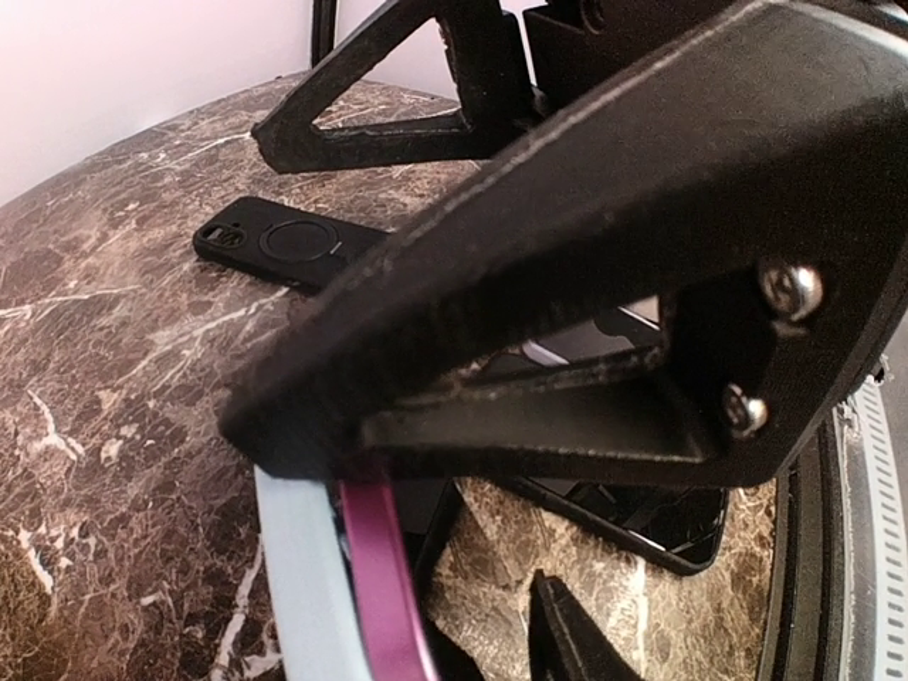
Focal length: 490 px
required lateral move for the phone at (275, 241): left
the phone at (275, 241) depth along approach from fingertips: 258 millimetres
